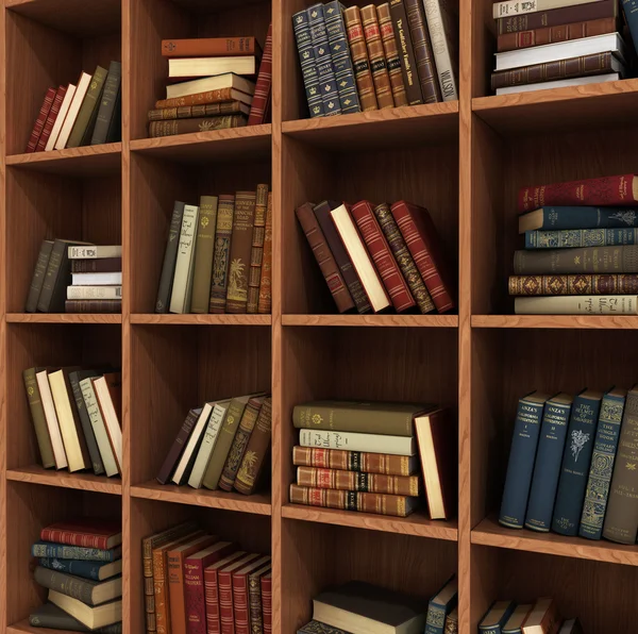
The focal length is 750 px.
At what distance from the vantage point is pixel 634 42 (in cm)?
135

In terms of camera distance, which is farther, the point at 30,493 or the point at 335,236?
the point at 30,493

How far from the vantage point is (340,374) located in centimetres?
186

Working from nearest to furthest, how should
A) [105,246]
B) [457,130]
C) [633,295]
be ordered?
1. [633,295]
2. [457,130]
3. [105,246]

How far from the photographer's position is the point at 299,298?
168 centimetres

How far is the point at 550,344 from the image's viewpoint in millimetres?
1647

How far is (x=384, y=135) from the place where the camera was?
1.64 metres

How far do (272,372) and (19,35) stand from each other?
1.19 meters

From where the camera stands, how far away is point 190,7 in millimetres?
1973

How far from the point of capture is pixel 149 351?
72.5 inches

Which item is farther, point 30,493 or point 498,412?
point 30,493

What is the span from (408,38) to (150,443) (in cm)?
110

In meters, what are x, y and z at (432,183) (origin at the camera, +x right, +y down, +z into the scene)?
(0.27, -0.31, 1.77)

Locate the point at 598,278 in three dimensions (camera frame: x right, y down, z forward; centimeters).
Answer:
(50, -7, 135)

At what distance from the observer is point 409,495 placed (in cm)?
151

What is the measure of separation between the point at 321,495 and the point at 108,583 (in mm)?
673

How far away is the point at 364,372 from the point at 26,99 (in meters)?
1.17

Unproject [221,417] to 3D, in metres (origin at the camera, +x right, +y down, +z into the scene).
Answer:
(-0.22, 0.23, 1.73)

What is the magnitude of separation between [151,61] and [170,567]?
123 cm

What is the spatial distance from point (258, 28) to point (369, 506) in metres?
1.24

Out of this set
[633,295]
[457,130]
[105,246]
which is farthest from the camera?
[105,246]

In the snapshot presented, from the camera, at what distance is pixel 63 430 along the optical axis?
1.93 meters

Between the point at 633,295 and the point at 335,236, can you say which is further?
the point at 335,236
